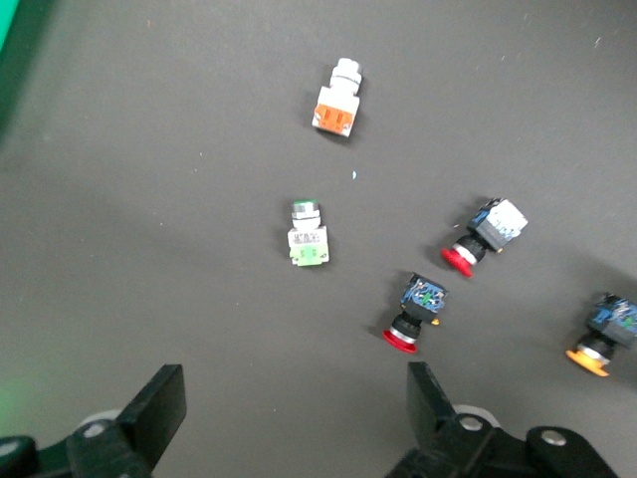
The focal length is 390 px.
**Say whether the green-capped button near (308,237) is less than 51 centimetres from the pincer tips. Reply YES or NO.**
YES.

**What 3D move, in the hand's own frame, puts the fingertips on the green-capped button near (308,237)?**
Left: 0.3 centimetres / up: 4.9 centimetres / forward: 21.4 centimetres.

